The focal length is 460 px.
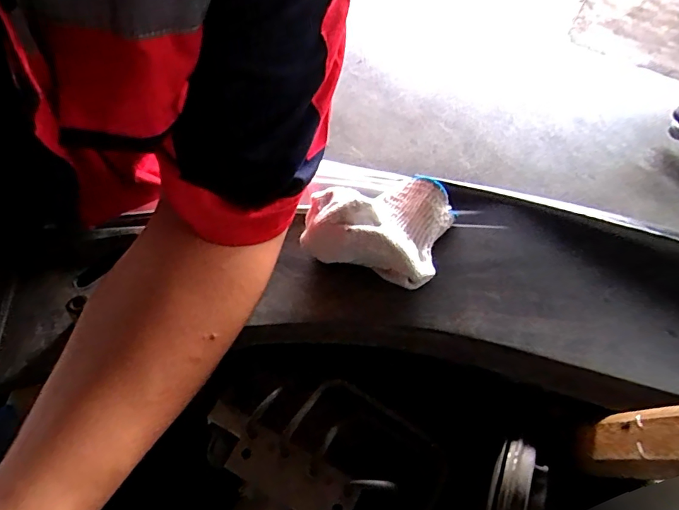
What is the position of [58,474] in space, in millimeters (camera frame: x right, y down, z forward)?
(-138, 108, 224)

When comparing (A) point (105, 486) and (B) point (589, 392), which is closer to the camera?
(A) point (105, 486)

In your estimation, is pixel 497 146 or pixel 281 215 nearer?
pixel 281 215

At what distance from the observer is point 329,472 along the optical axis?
312 millimetres

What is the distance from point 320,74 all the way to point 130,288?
16.8 centimetres

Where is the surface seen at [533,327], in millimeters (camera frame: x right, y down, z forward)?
(128, 48, 302)

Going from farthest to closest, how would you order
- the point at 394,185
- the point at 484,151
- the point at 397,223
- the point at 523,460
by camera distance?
1. the point at 484,151
2. the point at 394,185
3. the point at 397,223
4. the point at 523,460

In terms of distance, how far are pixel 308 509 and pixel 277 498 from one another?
0.88 inches

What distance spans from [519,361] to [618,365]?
0.186 ft

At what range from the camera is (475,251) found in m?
0.336

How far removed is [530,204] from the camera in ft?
1.141

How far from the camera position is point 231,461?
0.326m

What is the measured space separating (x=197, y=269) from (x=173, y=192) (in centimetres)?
5.1

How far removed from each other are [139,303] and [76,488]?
0.317 ft

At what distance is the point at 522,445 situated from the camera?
271 millimetres

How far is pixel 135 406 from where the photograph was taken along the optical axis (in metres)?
0.246

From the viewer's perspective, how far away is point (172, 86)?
8.34 inches

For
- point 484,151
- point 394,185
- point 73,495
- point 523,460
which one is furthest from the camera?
point 484,151

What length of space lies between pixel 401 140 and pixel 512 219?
1.469m

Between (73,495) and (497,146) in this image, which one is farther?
(497,146)

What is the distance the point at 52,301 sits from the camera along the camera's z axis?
357 millimetres

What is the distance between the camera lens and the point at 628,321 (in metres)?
0.294

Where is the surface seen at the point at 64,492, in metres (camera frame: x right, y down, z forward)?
(-0.135, 0.116, 0.224)
